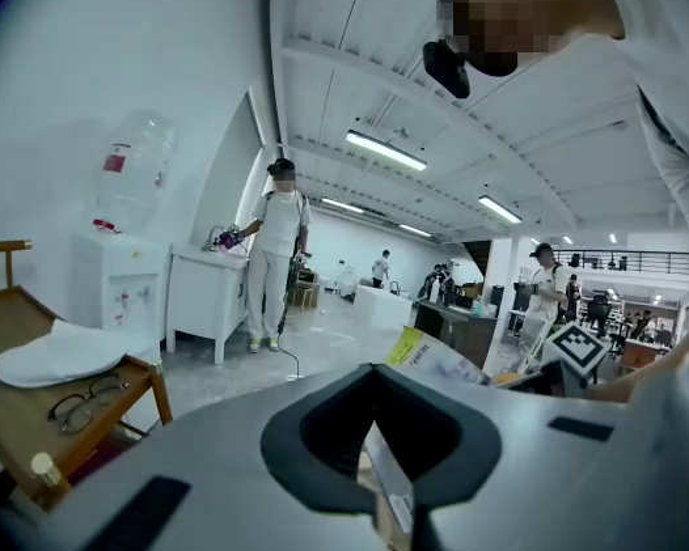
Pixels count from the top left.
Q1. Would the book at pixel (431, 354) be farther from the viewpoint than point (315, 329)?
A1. No

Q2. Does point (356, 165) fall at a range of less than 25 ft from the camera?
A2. Yes

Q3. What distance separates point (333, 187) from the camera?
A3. 15.7 ft

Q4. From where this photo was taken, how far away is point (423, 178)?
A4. 11.1 ft

